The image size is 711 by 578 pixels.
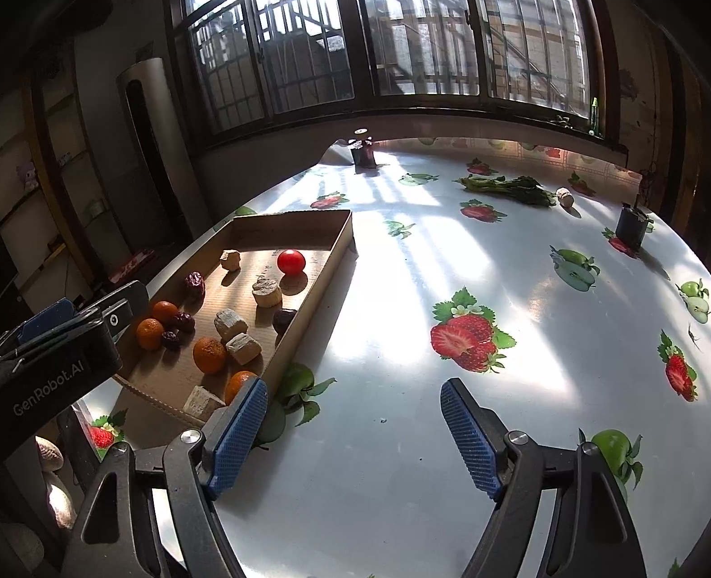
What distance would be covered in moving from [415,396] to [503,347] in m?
0.086

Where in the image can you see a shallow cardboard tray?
[312, 284]

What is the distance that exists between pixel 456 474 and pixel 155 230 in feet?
6.955

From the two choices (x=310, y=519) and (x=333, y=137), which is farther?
(x=333, y=137)

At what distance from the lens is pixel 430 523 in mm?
111

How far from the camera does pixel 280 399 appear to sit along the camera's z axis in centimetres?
19.2

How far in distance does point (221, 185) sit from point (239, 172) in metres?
0.223

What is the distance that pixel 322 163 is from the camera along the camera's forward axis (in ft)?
2.237

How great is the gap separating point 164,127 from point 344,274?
1.897 m

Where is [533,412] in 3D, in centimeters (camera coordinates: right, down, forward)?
(12.6, 8.5, 15.0)

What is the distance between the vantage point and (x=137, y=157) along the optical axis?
1256 millimetres

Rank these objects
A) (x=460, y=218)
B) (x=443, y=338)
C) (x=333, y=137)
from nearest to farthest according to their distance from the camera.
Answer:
(x=443, y=338) → (x=460, y=218) → (x=333, y=137)

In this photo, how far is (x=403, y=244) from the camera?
0.335 meters

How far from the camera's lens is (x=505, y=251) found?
298 millimetres

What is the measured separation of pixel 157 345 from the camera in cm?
24.2

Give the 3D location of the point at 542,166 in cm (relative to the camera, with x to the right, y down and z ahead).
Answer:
(45.1, -30.5, 50.9)

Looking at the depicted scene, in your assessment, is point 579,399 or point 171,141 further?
point 171,141

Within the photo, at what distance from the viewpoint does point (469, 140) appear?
0.580 m
